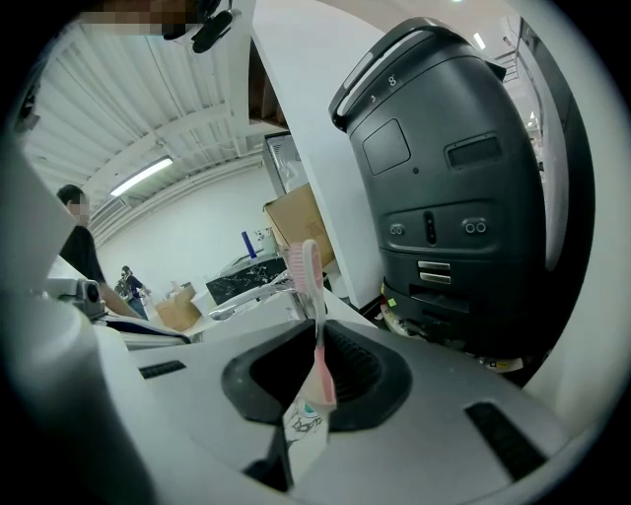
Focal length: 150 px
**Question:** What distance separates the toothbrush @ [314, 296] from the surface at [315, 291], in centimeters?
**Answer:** around 0.4 cm

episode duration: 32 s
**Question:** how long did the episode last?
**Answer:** The episode lasted 32 s.

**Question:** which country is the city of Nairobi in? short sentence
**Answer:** Nairobi is in Kenya.

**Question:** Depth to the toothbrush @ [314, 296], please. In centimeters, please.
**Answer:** around 10.0 cm

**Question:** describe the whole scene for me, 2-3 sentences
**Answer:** A fisheye view shows a pink and white toothbrush in front of a dark recess in a grey gripper-like surface. A large black machine or case with ports and a handle stands on the right, with cardboard boxes and a cluttered surface behind. The room has white walls and a ribbed white ceiling, and people are visible on the left with a face blurred out.

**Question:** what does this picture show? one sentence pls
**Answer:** A wide-angle wrist camera view of a pink and white toothbrush at the gripper, with a large black piece of equipment and a white-walled workspace behind it.

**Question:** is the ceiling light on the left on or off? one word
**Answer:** On

